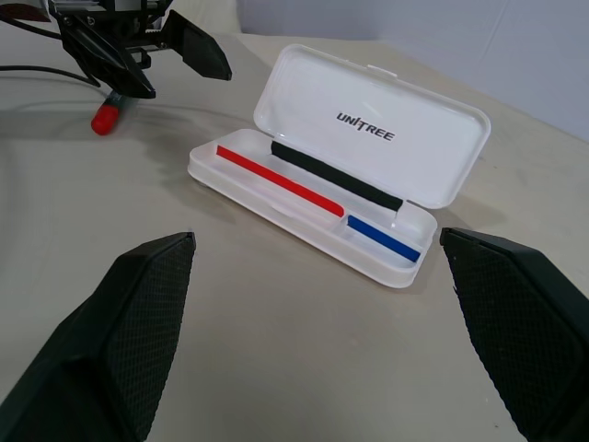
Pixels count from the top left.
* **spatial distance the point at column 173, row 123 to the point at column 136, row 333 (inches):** 13.4
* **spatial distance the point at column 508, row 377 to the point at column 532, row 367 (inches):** 0.3
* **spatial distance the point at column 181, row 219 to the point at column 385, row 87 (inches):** 8.0
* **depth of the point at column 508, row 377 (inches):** 2.8
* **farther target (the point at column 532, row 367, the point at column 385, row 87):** point at column 385, row 87
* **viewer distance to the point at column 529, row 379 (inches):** 2.6
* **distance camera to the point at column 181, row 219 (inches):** 10.4
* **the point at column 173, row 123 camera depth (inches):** 14.6
